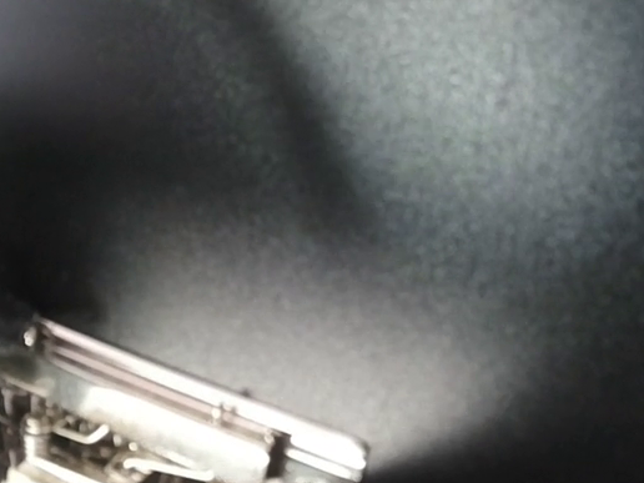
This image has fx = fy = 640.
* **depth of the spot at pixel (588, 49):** 8 centimetres
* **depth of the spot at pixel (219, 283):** 10 centimetres
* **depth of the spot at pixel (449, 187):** 8 centimetres
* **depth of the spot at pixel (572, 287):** 8 centimetres
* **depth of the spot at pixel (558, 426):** 8 centimetres
